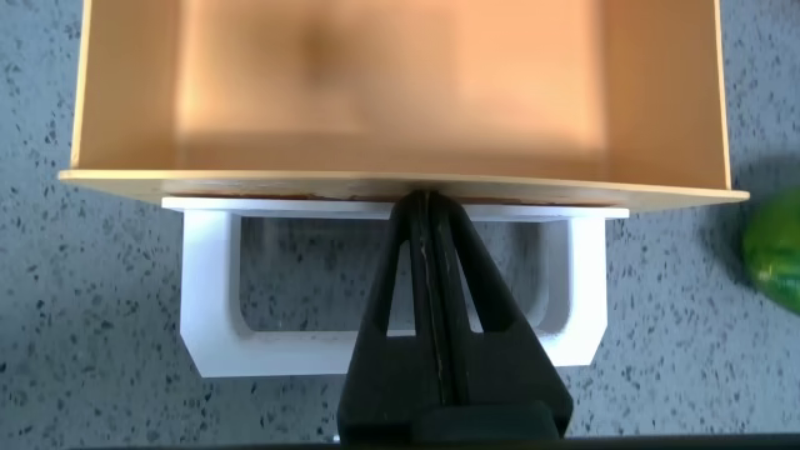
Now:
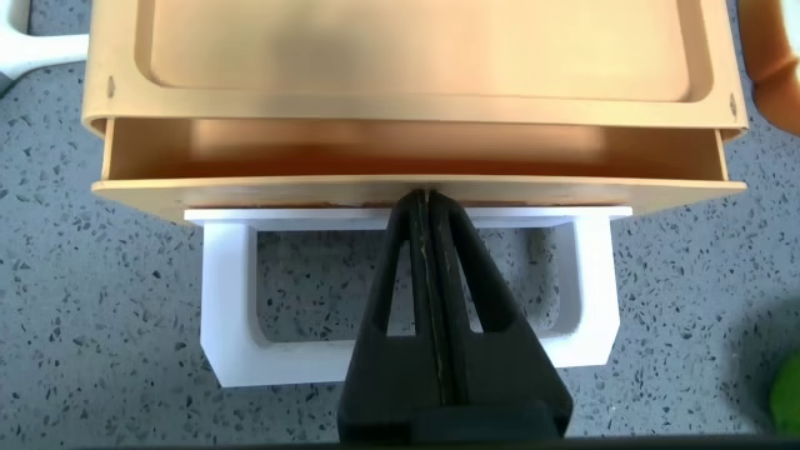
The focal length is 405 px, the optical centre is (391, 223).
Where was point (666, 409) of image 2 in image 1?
[644, 248]
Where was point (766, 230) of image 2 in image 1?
[756, 90]
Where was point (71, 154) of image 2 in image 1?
out of view
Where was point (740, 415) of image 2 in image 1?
[712, 258]
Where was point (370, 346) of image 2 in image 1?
on the gripper
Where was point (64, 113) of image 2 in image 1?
out of view
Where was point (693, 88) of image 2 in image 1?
out of view
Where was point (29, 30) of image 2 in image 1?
out of view
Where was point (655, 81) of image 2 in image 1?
out of view
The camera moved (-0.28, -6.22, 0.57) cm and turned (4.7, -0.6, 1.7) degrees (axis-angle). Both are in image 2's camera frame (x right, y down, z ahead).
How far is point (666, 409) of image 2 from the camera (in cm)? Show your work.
Same point in image 1: (644, 248)
Lens distortion: small
Corrected for the turn = (644, 248) rotated by (-4.7, 0.6, -1.7) degrees = (653, 274)
Disparity in y = 274 - 409 = -135 px
Pixels from centre = 274 - 223 = 51 px
Depth = (focal length * move down - pixels from centre * move ahead) / disparity = (405 * (-6.22) - 51 * 0.57) / (-135) = (-2519.1 - 29.07) / (-135) = -2548.17 / (-135) = 18.9 cm
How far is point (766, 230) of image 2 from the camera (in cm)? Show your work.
Same point in image 1: (756, 90)
Lens distortion: small
Corrected for the turn = (756, 90) rotated by (-4.7, 0.6, -1.7) degrees = (751, 114)
Disparity in y = 114 - 230 = -116 px
Pixels from centre = 114 - 223 = -109 px
Depth = (focal length * move down - pixels from centre * move ahead) / disparity = (405 * (-6.22) - (-109) * 0.57) / (-116) = (-2519.1 - (-62.13)) / (-116) = -2456.97 / (-116) = 21.2 cm
